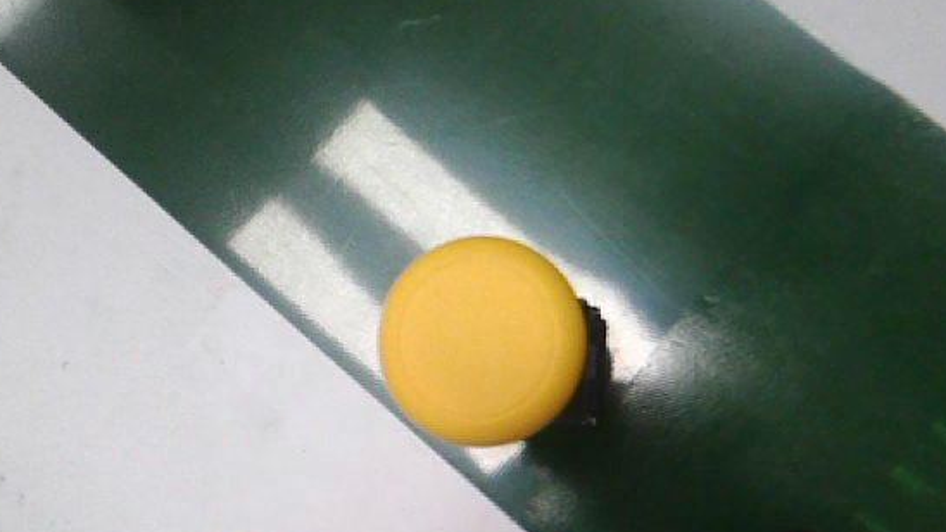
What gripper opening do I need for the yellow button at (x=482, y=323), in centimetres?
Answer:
3.2
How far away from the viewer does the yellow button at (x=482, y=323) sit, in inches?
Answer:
4.9
